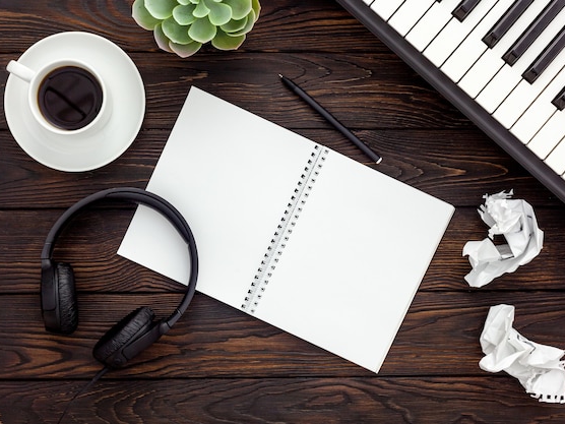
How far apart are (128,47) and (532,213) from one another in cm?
62

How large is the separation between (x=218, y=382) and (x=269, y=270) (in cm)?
18

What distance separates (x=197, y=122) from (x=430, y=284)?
1.34 feet

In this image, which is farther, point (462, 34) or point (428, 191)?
point (428, 191)

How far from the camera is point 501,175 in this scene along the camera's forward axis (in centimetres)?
90

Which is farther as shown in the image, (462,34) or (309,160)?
(309,160)

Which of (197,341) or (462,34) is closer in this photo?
(462,34)

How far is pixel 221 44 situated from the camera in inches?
31.4

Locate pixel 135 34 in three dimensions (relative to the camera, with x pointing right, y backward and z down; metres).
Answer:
(-0.21, -0.87, -0.25)

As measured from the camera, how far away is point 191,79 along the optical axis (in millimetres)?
873

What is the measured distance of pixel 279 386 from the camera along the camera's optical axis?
884mm

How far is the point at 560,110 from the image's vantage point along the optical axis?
75 centimetres

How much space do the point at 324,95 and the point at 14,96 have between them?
1.39 feet

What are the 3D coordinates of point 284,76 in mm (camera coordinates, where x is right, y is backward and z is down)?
(2, -879, -194)

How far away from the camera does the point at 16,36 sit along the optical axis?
0.86m

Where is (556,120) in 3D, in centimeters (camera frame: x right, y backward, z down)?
(33, -75, -11)

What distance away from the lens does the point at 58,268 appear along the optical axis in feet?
2.69

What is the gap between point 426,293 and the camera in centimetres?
89

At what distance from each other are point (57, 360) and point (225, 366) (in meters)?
0.24

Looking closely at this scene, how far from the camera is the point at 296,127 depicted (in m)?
0.88

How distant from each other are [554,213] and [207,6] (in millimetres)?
569
